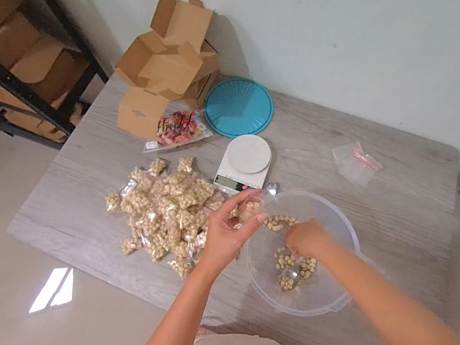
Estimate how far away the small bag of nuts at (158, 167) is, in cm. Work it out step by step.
Edge pixels: (164, 159), (150, 174)
Real size ≈ 5.8 cm
Size in the image = sqrt((164 - 150)^2 + (174 - 159)^2) = 21 px
Focal length ≈ 230 px
Distance from the camera = focal length * real size / size in the image = 230 * 5.8 / 21 = 63.5 cm
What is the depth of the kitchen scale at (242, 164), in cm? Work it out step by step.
Edge pixels: (255, 134), (232, 194)
Real size ≈ 17.9 cm
Size in the image = sqrt((255 - 232)^2 + (194 - 134)^2) = 64 px
Distance from the camera = focal length * real size / size in the image = 230 * 17.9 / 64 = 64.3 cm
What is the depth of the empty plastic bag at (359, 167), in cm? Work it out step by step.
Edge pixels: (332, 148), (368, 183)
Real size ≈ 13.7 cm
Size in the image = sqrt((368 - 332)^2 + (183 - 148)^2) = 50 px
Distance from the camera = focal length * real size / size in the image = 230 * 13.7 / 50 = 63.0 cm
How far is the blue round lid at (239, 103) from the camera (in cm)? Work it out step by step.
Edge pixels: (204, 107), (273, 107)
Real size ≈ 21.3 cm
Size in the image = 273 - 204 = 69 px
Distance from the camera = focal length * real size / size in the image = 230 * 21.3 / 69 = 71.0 cm
